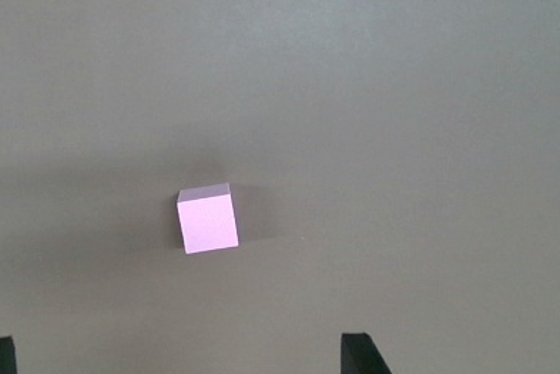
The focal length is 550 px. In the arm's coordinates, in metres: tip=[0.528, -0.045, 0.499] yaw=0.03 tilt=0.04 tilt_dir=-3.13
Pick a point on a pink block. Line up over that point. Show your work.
Pink block: pixel (204, 206)
Going straight down, the gripper lands at: (217, 145)
Gap right in the image: about -0.014 m
Gap up in the image: about -0.060 m
Image right, in the arm's axes = (cos(yaw), sin(yaw)) = (cos(0.03), sin(0.03)) = (1.000, 0.030)
Image up, in the arm's axes = (-sin(yaw), cos(yaw)) = (-0.030, 1.000)
Move = gap right * image right + gap up * image up = -0.014 * (1.000, 0.030) + (-0.060) * (-0.030, 1.000) = (-0.012, -0.060) m
New position = tip + move = (0.528, -0.045) + (-0.012, -0.060) = (0.516, -0.105) m
Distance to move = sqrt((-0.012)^2 + (-0.060)^2) = 0.061 m
Lined up to begin with (within 0.02 m)? 0.061 >= 0.02, so no
